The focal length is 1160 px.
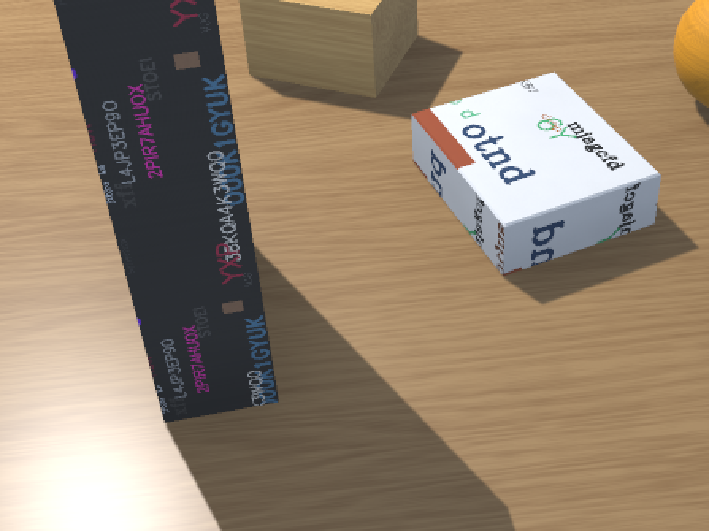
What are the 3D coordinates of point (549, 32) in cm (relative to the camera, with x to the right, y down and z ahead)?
(9.8, -11.8, 58.1)

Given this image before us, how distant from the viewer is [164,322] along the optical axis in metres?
0.374

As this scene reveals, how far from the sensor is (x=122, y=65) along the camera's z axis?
31.1 centimetres

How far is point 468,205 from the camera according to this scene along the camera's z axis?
46.0cm

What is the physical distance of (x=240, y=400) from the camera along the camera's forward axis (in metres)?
0.404

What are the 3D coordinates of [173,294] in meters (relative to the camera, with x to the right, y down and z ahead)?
(-0.056, 0.009, 0.367)

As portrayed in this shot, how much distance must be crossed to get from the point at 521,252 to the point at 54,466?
185mm

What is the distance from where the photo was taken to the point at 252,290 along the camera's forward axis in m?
0.372

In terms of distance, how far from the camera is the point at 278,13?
0.536 meters

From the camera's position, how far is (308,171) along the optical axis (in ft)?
1.663

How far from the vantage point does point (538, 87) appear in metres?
0.497

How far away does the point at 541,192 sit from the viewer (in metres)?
0.444

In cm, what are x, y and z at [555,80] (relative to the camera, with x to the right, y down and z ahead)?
(8.8, -8.1, 50.1)
